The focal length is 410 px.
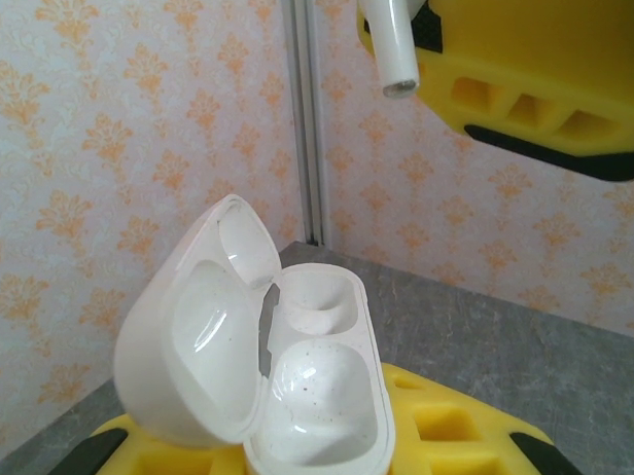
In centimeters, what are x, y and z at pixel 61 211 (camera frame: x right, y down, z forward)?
(-27.0, -2.8, 42.0)

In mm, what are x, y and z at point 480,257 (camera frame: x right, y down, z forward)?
(263, 32, 656)

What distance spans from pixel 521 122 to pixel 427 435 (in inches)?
2.59

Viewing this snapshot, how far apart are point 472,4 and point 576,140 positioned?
3.6 centimetres

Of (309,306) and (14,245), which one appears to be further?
(14,245)

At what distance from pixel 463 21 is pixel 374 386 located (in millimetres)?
68

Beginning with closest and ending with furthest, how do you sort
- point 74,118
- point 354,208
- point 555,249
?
point 74,118 → point 555,249 → point 354,208

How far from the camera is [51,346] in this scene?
44.2 centimetres

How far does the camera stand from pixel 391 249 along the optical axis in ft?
2.455

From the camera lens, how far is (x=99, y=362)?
1.623 feet

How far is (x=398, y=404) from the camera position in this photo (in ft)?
0.226

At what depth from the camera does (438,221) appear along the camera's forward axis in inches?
26.31

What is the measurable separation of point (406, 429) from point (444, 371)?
46.8cm

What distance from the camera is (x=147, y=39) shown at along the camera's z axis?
0.456 m

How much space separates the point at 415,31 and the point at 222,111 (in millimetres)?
536

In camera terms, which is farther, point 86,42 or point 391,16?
point 86,42

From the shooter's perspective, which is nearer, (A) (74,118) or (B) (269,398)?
(B) (269,398)

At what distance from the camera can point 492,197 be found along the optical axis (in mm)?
601

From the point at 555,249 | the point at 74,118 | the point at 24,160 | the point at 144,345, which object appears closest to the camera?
the point at 144,345

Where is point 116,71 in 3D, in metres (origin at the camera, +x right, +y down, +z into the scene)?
(-0.219, -0.182, 0.435)

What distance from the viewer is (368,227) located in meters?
0.754

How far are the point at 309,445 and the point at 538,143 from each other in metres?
0.079

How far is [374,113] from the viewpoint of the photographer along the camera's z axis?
25.43 inches
